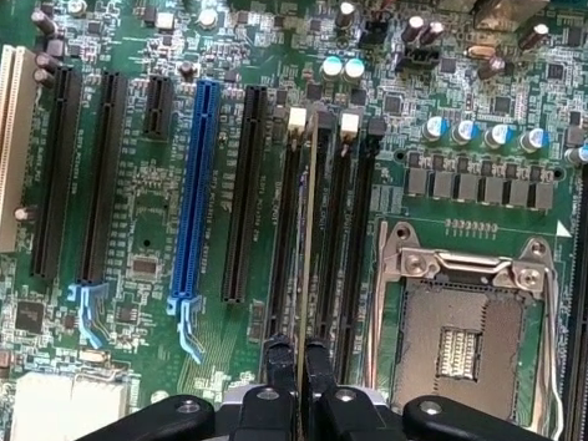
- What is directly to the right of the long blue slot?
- A long black slot is directly to the right of the blue one.
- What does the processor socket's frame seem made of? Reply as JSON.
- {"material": "metal"}
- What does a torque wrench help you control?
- How tightly a fastener is turned
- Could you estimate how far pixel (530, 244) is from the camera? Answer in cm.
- 21.1 cm
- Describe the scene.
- A green computer motherboard fills the view, with long black slots, one blue slot and a white one, and a processor socket at the right. At the bottom, a black gripper holds a thin stick edge-on over the memory slots.
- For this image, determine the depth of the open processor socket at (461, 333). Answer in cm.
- 20.8 cm
